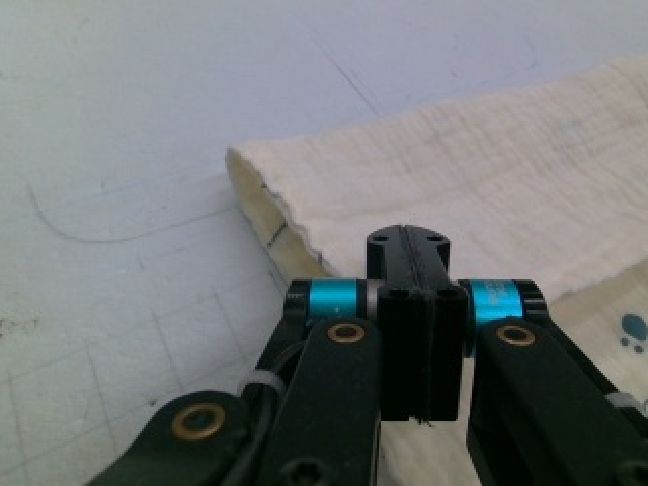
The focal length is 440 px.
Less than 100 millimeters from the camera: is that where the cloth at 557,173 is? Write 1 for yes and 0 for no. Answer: 0
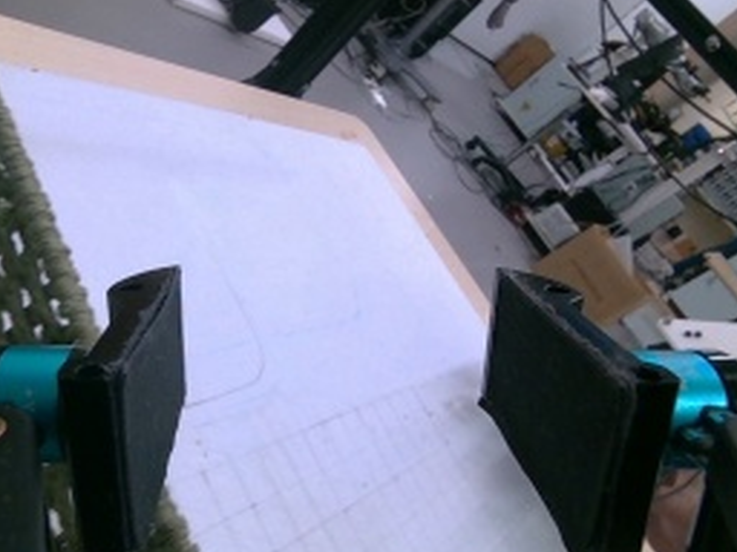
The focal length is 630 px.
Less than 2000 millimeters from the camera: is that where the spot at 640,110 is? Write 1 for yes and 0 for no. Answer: 0
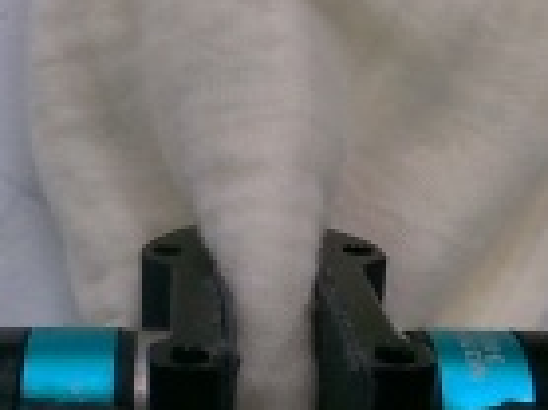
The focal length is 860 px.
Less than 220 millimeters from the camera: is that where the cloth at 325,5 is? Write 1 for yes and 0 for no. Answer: 1
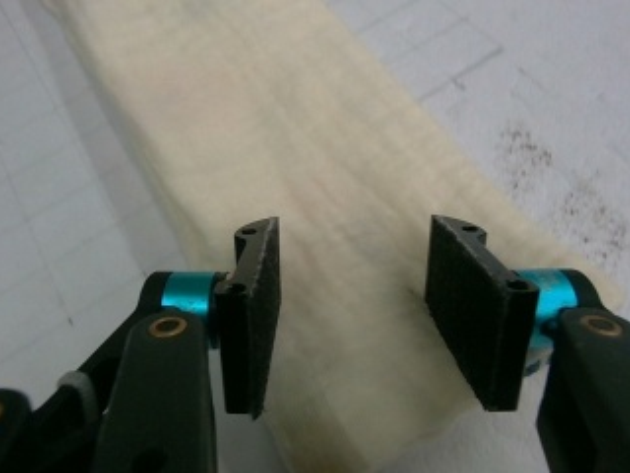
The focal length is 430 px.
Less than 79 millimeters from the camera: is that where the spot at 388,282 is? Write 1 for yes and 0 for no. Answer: 0
